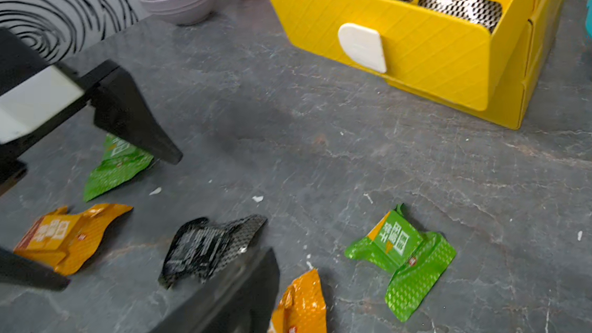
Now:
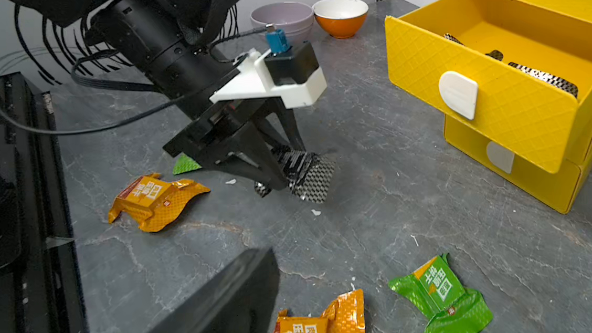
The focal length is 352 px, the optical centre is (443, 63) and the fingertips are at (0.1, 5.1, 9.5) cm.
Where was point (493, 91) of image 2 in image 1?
[399, 36]
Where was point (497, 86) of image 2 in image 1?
[402, 30]
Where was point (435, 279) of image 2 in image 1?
[391, 236]
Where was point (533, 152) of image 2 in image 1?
[458, 93]
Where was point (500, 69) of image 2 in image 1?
[400, 10]
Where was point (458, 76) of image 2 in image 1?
[356, 28]
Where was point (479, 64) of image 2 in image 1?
[376, 9]
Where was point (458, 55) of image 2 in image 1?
[351, 3]
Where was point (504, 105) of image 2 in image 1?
[415, 50]
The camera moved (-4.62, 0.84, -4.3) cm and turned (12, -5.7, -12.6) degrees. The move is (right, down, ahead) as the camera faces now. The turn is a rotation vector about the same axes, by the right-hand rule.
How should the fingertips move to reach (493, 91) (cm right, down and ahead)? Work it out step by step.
In image 1: (399, 36)
Lens distortion: small
Without the rotation = (399, 36) rotated by (-12, 5.7, 12.6) degrees = (433, 104)
Parallax in x = 433 − 493 = -60 px
Pixels from centre = 433 − 443 = -10 px
Depth = (focal length × move right − pixels from centre × move ahead) / parallax = (352 × (-4.62) − (-10) × (-4.3)) / (-60) = (-1626.24 − 43) / (-60) = -1669.24 / (-60) = 27.8 cm
Right of the camera ≈ 3.9 cm
Down from the camera ≈ 2.0 cm
From the fingertips = (right, down, depth) − fingertips = (3.9, 2.0, 27.8) − (0.1, 5.1, 9.5) = (3.8, -3.1, 18.3) cm
Between the fingers? no
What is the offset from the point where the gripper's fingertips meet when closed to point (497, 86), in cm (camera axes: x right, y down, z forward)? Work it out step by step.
In image 1: (402, 30)
Lens distortion: small
Without the rotation = (402, 30) rotated by (-12, 5.7, 12.6) degrees = (437, 99)
Parallax in x = 437 − 497 = -60 px
Pixels from centre = 437 − 443 = -6 px
Depth = (focal length × move right − pixels from centre × move ahead) / parallax = (352 × (-4.62) − (-6) × (-4.3)) / (-60) = (-1626.24 − 25.8) / (-60) = -1652.04 / (-60) = 27.5 cm
Right of the camera = (x − centre x) × depth / focal length = (497 − 443) × 27.5 / 352 = 4.2 cm
Down from the camera = (y − centre y) × depth / focal length = (86 − 63) × 27.5 / 352 = 1.8 cm
From the fingertips = (right, down, depth) − fingertips = (4.2, 1.8, 27.5) − (0.1, 5.1, 9.5) = (4.1, -3.3, 18.0) cm
Between the fingers? no
